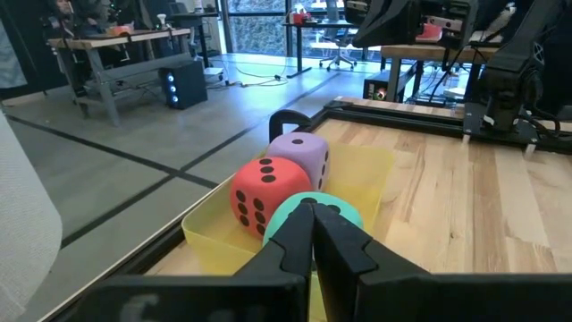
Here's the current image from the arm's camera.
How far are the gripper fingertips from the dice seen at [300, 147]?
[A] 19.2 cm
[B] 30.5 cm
B
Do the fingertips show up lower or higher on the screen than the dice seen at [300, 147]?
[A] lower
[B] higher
A
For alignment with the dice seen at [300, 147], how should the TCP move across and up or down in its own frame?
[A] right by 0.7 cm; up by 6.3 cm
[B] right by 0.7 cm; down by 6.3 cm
B
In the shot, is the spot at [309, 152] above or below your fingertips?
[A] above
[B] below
A
